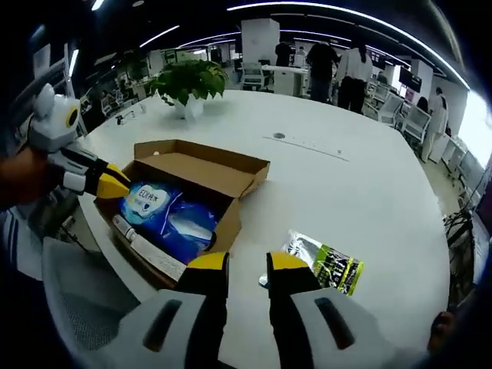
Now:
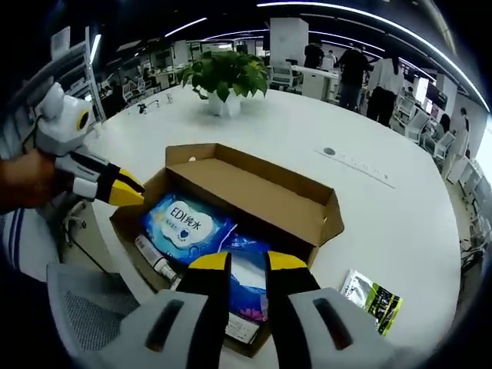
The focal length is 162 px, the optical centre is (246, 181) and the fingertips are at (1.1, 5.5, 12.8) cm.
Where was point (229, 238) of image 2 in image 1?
[176, 203]
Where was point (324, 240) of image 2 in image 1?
[244, 193]
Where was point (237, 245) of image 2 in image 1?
[182, 208]
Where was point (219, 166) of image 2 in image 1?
[177, 156]
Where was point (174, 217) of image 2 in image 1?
[141, 197]
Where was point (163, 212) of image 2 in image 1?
[134, 195]
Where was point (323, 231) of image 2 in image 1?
[246, 188]
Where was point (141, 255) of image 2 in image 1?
[116, 228]
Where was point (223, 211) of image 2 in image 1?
[173, 184]
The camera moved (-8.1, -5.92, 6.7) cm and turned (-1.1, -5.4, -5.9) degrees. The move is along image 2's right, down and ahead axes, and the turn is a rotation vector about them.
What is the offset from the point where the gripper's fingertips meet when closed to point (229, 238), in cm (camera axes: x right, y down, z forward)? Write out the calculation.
Match in image 1: (176, 203)
Lens distortion: small
Without the rotation = (176, 203) rotated by (1.1, 5.4, 5.9) degrees = (192, 193)
Shift in y = 193 − 238 = -45 px
Pixels from centre = 193 − 181 = 12 px
Depth = (focal length × move down − pixels from centre × move ahead) ÷ shift = (162 × (-5.92) − 12 × 6.7) ÷ (-45) = (-959.04 − 80.4) ÷ (-45) = -1039.44 ÷ (-45) = 23.1 cm
Right of the camera ≈ -2.5 cm
Down from the camera ≈ 8.5 cm
Offset = (right, down, depth) − fingertips = (-2.5, 8.5, 23.1) − (1.1, 5.5, 12.8) = (-3.6, 3.0, 10.3) cm
If I closed now, would that point be between the fingertips? no
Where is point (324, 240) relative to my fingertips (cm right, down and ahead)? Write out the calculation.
Match in image 1: (244, 193)
Lens distortion: too large to triangulate
Depth ≈ 17.5 cm
Right of the camera ≈ 9.6 cm
Down from the camera ≈ 7.2 cm
Offset = (right, down, depth) − fingertips = (9.6, 7.2, 17.5) − (1.1, 5.5, 12.8) = (8.5, 1.7, 4.7) cm
If I closed now, would that point be between the fingertips? no
